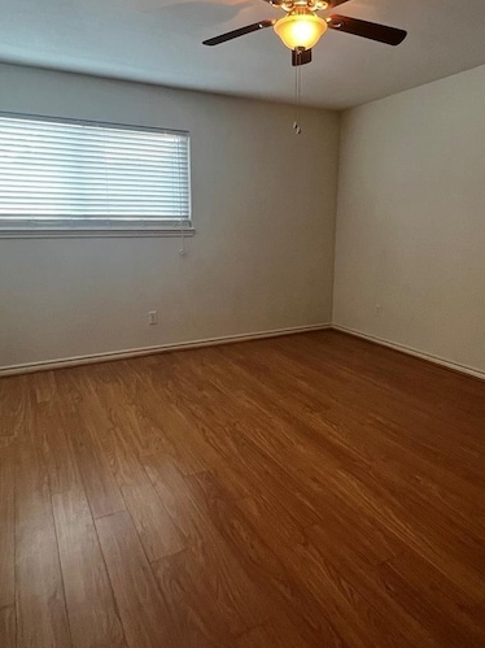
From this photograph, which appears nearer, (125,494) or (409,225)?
(125,494)

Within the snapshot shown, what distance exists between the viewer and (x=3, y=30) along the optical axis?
255 cm

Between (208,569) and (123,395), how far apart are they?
176 cm

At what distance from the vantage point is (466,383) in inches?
130

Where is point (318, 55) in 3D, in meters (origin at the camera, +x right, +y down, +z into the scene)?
(0.56, -1.96, 2.80)

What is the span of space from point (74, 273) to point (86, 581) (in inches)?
104

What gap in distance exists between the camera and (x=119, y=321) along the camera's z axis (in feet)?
12.9

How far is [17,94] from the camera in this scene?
126 inches

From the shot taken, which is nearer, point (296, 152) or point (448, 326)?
point (448, 326)

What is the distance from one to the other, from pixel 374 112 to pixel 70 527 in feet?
14.1

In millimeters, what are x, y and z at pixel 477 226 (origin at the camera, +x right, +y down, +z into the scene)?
(1962, -820, 3211)

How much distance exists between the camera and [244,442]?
2505mm

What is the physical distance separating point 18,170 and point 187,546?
3099mm

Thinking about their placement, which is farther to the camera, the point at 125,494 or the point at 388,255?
the point at 388,255

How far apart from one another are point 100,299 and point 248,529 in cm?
263

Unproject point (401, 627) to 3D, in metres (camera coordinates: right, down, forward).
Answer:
(0.53, 0.99, 1.38)

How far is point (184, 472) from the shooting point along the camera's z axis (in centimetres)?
224

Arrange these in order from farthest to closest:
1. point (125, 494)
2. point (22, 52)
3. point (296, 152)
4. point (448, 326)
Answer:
1. point (296, 152)
2. point (448, 326)
3. point (22, 52)
4. point (125, 494)

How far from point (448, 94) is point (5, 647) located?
14.1 ft

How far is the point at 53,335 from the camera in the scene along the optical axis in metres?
3.69

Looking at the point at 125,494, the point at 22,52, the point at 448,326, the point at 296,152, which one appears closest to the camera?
the point at 125,494

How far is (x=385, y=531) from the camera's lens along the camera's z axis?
5.84ft

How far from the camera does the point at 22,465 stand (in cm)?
235
